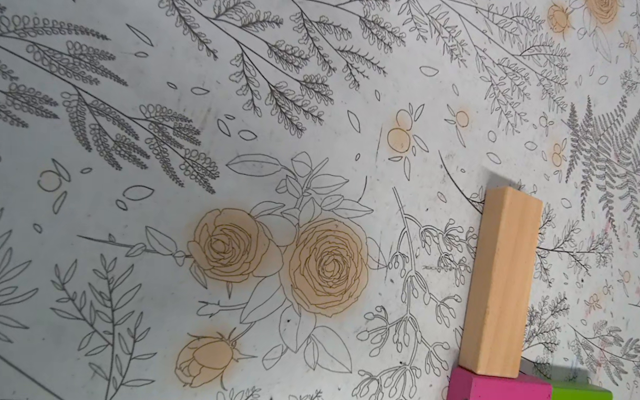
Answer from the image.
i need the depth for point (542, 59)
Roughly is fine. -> About 20cm.
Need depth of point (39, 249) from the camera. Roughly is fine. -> About 12cm.
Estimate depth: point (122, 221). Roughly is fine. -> About 13cm.
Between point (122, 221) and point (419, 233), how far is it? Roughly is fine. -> About 12cm.
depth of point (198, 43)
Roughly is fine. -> About 14cm.
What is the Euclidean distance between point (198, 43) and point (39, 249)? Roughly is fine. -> About 8cm.
